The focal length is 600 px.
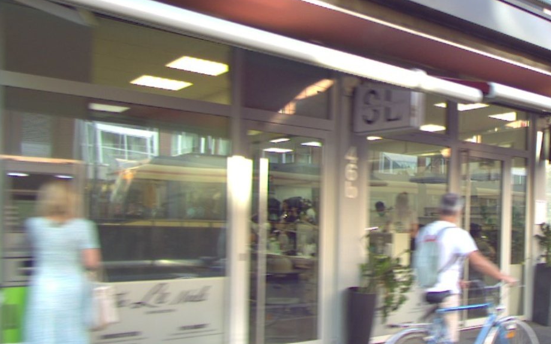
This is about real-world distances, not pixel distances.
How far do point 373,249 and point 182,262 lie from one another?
2.97 meters

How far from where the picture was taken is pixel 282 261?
8.33 meters

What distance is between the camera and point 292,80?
606 cm

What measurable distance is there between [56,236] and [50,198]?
241mm

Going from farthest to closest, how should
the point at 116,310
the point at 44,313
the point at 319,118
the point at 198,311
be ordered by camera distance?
the point at 319,118
the point at 198,311
the point at 116,310
the point at 44,313

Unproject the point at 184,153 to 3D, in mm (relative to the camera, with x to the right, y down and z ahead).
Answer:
(-751, -146, 5369)

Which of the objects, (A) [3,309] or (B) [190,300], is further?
(B) [190,300]

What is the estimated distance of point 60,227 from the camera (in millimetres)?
4265

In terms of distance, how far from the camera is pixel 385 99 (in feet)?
18.7

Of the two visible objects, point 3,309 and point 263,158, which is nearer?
point 3,309

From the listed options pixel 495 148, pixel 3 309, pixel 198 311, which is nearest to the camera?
pixel 3 309

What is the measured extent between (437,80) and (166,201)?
2.45 meters

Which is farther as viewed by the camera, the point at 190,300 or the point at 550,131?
the point at 550,131

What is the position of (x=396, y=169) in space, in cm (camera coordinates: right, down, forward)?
(266, -7, 1286)

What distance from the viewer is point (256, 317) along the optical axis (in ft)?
28.5

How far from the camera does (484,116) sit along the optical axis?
9.74m

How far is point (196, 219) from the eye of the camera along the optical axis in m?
5.34

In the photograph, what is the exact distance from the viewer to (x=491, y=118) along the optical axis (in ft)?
32.1

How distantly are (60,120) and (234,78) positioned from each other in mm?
1537

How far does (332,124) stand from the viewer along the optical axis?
613 centimetres

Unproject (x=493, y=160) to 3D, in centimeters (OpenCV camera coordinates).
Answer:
(326, -20, 855)

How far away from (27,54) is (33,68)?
13 cm

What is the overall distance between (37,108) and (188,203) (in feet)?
4.83
